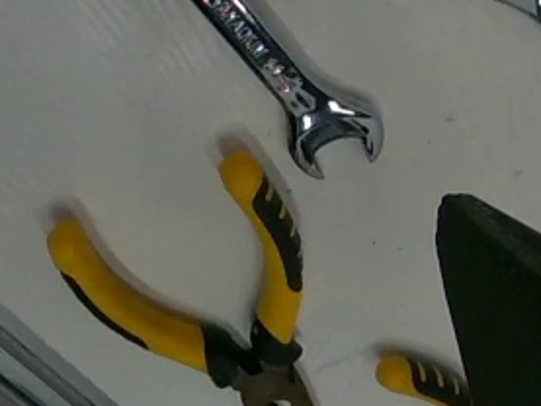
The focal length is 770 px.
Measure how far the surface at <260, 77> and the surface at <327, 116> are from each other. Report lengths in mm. 25 mm
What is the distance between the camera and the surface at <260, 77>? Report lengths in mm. 213 mm
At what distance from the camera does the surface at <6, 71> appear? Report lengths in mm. 203 mm
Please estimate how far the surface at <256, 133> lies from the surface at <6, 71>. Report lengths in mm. 74 mm
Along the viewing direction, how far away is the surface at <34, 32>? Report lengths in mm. 197 mm
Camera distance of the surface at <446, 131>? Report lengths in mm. 241 mm
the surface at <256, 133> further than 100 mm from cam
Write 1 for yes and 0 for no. 1
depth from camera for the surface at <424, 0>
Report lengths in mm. 210 mm
